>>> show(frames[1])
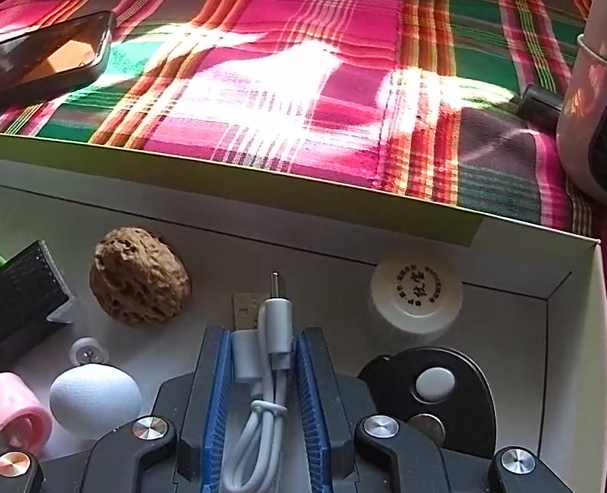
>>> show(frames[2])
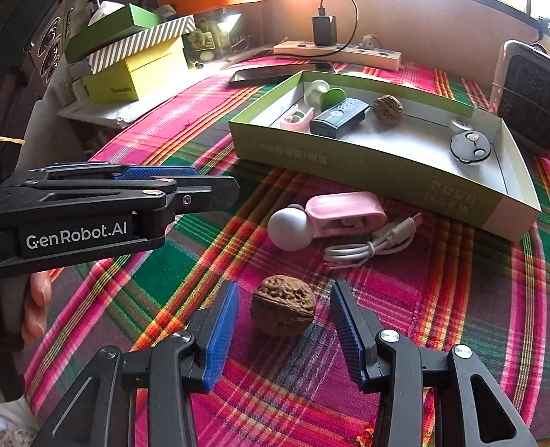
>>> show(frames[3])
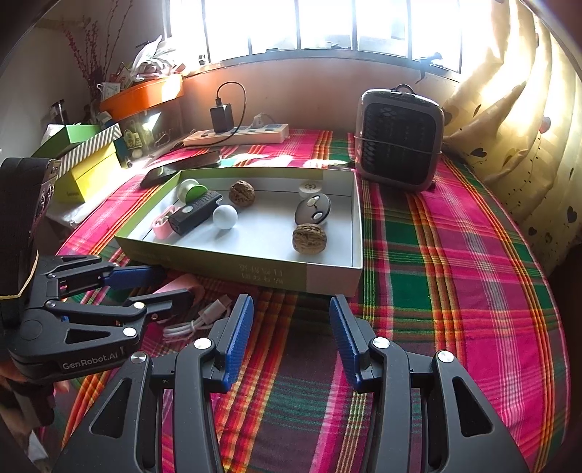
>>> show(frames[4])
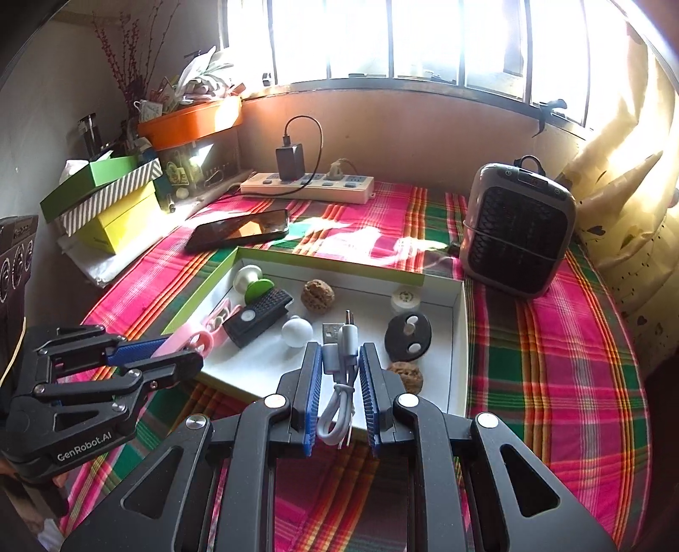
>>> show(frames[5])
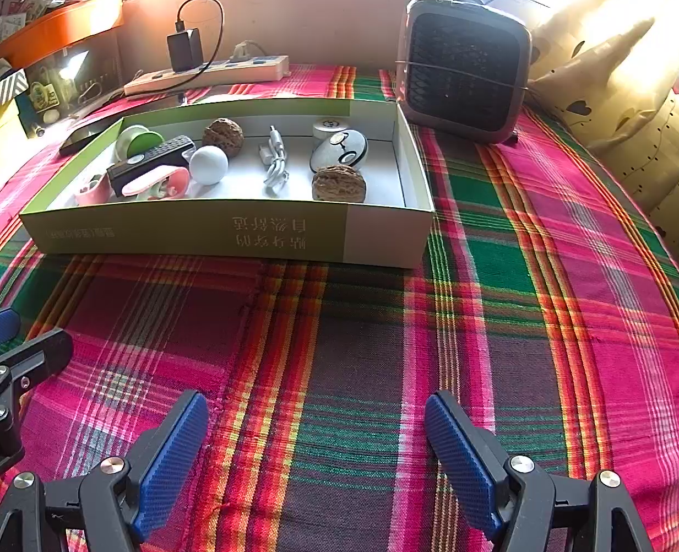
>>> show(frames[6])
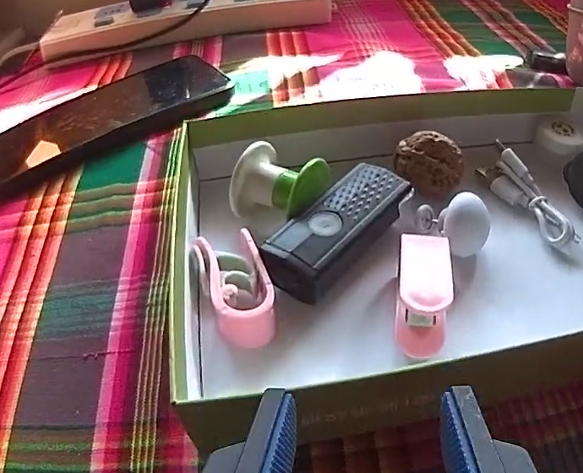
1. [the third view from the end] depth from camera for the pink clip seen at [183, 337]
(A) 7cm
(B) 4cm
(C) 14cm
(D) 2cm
C
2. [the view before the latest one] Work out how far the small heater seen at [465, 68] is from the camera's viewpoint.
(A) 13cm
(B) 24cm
B
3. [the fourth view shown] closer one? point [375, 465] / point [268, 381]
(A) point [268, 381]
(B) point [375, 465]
B
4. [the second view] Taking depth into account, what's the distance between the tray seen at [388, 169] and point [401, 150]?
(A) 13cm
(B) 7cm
B
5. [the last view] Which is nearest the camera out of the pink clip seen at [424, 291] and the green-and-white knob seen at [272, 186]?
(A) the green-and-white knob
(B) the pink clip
B
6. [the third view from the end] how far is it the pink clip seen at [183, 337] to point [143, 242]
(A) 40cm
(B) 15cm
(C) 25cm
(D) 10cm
A
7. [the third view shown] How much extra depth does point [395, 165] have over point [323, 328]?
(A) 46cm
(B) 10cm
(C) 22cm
B
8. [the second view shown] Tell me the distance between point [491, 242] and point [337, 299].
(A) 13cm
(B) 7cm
A
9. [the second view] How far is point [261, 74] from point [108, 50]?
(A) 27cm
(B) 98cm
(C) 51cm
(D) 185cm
A
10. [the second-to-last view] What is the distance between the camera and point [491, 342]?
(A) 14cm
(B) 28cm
A
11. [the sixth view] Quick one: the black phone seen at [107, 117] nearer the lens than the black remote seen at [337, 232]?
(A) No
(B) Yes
A
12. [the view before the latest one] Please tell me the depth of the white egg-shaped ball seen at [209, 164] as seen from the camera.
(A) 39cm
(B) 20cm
B
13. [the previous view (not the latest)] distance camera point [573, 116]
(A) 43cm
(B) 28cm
A
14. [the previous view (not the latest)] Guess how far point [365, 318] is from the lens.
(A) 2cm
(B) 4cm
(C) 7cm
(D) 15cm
D
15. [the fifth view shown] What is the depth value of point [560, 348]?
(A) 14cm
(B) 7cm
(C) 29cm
A
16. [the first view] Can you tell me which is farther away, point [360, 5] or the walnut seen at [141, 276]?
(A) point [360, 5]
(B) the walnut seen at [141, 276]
A
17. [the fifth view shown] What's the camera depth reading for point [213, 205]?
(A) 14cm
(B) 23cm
A
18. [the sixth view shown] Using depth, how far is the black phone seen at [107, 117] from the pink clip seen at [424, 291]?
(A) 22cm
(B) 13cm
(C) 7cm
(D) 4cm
A
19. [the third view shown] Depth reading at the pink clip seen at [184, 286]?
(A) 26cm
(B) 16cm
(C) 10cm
B
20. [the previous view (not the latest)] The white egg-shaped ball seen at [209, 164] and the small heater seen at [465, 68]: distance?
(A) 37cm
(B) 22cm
B
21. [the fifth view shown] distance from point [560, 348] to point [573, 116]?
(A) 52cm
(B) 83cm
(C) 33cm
A
